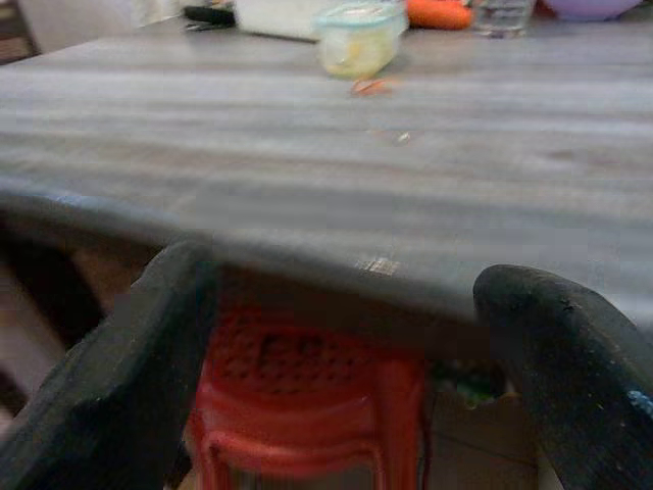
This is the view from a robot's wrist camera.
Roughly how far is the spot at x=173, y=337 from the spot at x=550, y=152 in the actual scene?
approx 23.7 cm
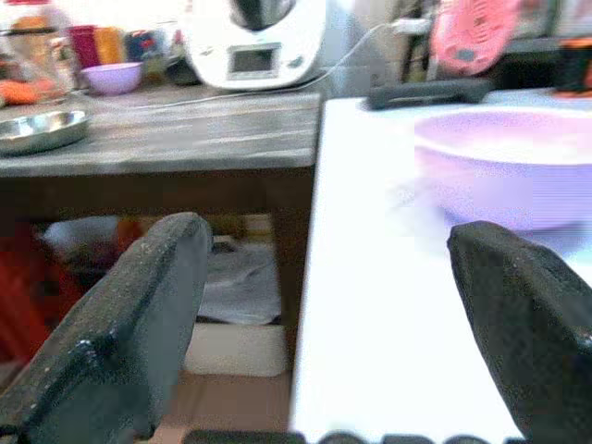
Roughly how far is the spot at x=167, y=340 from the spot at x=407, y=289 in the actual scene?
approx 17.2 cm
